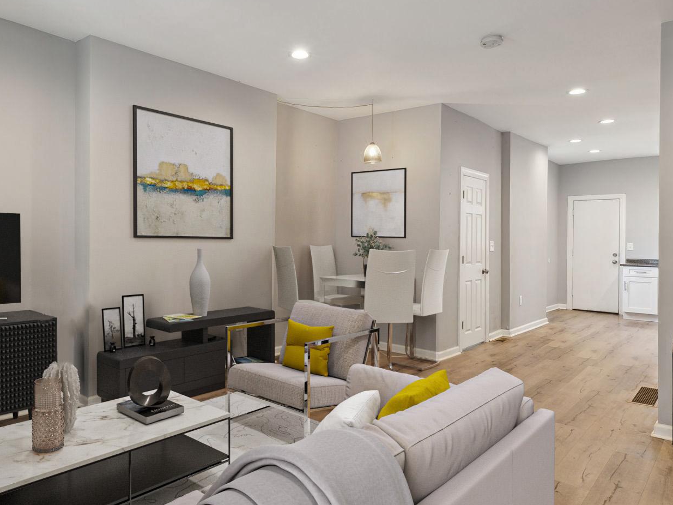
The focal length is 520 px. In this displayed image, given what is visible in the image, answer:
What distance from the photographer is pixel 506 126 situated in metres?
6.80

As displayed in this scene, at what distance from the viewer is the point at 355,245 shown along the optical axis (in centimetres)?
620

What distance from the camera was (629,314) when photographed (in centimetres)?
923

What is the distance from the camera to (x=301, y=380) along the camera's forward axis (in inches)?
120

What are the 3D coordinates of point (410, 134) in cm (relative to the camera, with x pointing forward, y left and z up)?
(584, -77, 128)

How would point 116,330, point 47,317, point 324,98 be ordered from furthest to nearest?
1. point 324,98
2. point 116,330
3. point 47,317

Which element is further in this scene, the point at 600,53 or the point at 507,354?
the point at 507,354

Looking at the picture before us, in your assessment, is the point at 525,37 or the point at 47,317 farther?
the point at 525,37

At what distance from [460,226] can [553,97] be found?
156 centimetres

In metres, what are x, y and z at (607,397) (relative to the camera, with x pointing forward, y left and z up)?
(4.55, -2.11, -1.15)

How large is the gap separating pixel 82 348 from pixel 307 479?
123 inches

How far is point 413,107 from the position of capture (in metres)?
5.78

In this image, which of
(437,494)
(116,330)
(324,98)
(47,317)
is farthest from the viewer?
(324,98)

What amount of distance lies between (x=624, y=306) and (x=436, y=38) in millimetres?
7068

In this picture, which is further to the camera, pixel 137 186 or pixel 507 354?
pixel 507 354

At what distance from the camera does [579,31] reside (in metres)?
3.79

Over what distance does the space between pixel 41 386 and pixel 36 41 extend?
103 inches

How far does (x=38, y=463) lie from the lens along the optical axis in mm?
1796

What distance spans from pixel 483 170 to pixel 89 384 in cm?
504

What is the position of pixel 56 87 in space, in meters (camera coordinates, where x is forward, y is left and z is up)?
(3.46, 2.00, 1.18)

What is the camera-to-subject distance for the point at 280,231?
18.3 ft

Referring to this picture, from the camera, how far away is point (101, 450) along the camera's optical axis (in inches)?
76.6

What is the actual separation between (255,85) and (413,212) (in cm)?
220
